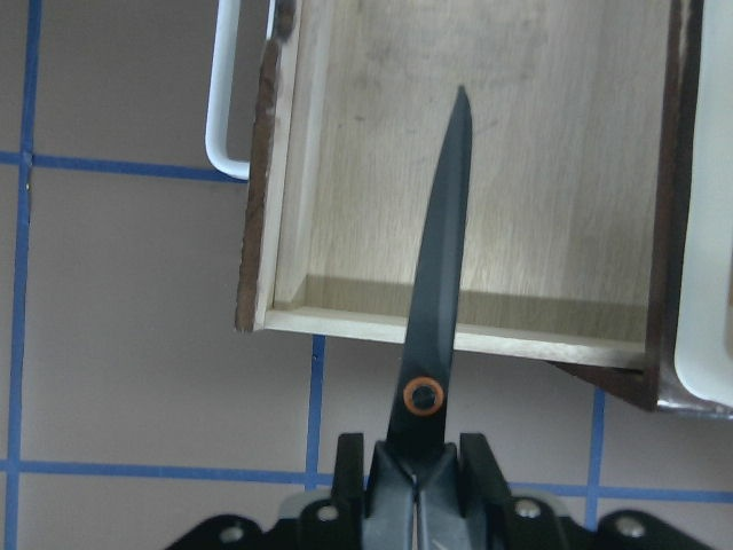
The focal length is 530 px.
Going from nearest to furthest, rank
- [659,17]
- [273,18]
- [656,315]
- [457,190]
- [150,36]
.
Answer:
[457,190], [656,315], [273,18], [659,17], [150,36]

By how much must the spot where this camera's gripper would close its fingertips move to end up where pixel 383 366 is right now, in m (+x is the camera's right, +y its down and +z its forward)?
(-0.002, 0.018, 0.278)

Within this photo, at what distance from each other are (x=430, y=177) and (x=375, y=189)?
34mm

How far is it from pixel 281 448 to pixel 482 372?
0.584 ft

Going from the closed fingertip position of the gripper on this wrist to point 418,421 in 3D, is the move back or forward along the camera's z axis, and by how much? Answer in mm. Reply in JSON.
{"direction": "back", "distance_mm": 23}

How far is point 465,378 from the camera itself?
1.449ft

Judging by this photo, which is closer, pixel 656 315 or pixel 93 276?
pixel 656 315

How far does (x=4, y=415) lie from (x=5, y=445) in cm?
2.4

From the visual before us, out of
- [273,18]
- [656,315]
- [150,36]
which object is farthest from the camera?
[150,36]

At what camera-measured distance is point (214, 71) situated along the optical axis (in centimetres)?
28.7

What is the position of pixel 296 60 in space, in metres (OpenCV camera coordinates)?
(-0.038, -0.109, 0.270)

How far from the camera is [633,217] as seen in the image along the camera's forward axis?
31.1 centimetres

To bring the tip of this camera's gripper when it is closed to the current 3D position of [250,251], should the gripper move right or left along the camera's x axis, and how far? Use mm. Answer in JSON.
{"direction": "left", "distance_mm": 71}

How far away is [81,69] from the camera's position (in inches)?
16.46

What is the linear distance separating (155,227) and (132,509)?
23.1 centimetres

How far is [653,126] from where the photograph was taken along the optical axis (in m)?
0.309

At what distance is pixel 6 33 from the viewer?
414mm

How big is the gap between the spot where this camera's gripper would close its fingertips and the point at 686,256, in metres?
0.152

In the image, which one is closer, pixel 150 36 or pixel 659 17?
pixel 659 17

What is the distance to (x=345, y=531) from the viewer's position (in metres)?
0.107

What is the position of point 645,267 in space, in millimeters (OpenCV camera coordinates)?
(161, -4, 312)

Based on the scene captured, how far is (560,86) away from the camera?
12.27 inches

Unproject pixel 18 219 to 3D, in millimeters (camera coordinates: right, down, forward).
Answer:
(-280, -43, 419)

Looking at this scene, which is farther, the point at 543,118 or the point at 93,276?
the point at 93,276

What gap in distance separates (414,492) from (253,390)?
1.043 feet

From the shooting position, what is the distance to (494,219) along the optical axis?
0.315 meters

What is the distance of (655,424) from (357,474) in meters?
0.411
